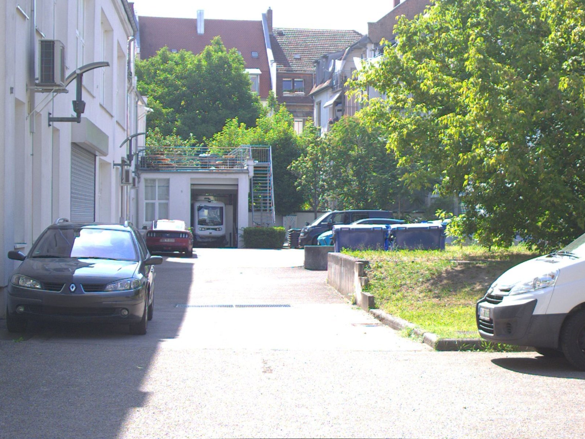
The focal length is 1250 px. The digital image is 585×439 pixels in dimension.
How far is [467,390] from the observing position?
11.0 m

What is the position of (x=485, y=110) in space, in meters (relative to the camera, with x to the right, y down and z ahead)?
(3.15, -1.76, 20.42)

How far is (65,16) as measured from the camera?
23.7 m

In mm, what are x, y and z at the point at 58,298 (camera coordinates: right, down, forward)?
(-2776, 934, 14903)

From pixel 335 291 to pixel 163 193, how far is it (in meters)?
39.9

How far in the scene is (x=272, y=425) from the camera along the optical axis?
902cm

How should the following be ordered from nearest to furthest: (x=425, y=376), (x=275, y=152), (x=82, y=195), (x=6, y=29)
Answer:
1. (x=425, y=376)
2. (x=6, y=29)
3. (x=82, y=195)
4. (x=275, y=152)

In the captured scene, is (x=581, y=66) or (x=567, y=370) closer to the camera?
(x=567, y=370)

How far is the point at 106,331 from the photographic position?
16311mm

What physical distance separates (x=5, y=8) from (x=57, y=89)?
368 centimetres

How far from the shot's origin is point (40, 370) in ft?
39.2

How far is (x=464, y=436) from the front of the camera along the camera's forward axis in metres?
8.54

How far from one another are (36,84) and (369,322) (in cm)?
656

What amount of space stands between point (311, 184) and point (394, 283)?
49.1 meters

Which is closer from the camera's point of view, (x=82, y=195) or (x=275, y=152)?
(x=82, y=195)

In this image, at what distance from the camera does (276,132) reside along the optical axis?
7660 cm

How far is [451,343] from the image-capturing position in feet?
48.5

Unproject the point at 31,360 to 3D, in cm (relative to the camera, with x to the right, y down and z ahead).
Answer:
(-267, 143, 1286)

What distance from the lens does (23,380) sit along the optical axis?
11.2 m

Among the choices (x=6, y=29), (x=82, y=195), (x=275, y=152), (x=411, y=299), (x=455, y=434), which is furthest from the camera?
(x=275, y=152)

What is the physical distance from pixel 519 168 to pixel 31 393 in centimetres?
1137

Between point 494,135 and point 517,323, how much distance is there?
815 cm

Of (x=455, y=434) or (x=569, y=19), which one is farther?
(x=569, y=19)
